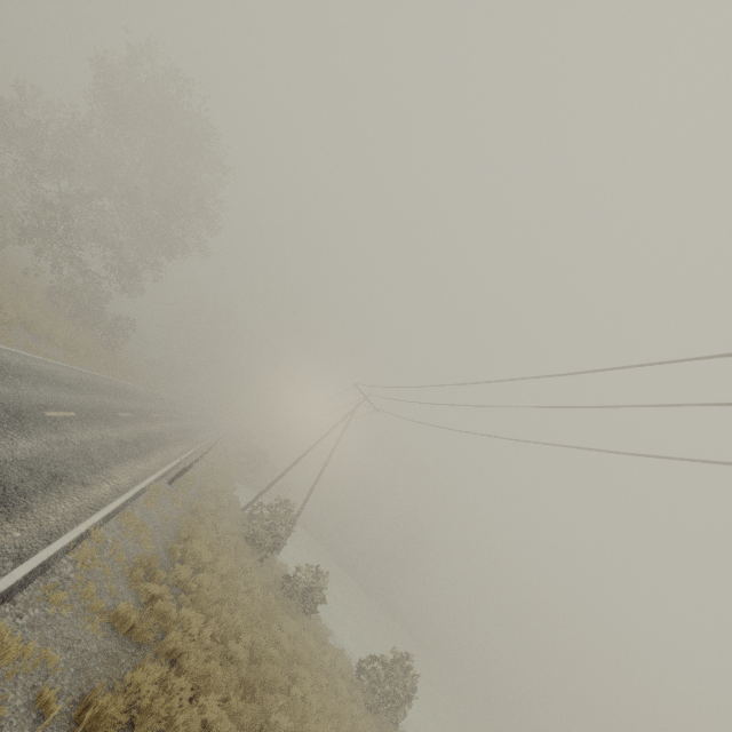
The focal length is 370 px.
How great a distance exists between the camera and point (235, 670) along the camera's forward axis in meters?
9.01

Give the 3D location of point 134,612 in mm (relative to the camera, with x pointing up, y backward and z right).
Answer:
(-4974, -7387, -4674)

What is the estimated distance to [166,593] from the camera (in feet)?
29.3

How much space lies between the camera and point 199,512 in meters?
16.7

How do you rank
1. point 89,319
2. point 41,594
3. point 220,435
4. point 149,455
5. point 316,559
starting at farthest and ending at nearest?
point 220,435 → point 316,559 → point 89,319 → point 149,455 → point 41,594

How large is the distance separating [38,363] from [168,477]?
7.38 metres

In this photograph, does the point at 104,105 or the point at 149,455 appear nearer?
the point at 149,455

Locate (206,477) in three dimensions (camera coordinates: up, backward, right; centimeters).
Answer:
(-751, -2464, -1074)

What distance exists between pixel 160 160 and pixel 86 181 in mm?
5764

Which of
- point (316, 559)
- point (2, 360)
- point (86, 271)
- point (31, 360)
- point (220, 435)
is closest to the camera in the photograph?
point (2, 360)

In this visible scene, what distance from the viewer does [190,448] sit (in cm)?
2770

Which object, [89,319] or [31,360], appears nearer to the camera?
[31,360]

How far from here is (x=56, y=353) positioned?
64.1ft

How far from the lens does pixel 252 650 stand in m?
11.0

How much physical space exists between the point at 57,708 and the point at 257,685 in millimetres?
5705

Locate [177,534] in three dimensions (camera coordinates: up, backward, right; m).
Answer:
(-6.07, -13.16, -6.77)

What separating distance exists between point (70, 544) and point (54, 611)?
78.9 inches

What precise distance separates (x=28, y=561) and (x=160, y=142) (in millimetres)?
30995

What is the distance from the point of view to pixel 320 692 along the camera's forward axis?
12266 mm

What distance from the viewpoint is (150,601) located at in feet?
28.7

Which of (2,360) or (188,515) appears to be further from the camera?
(188,515)
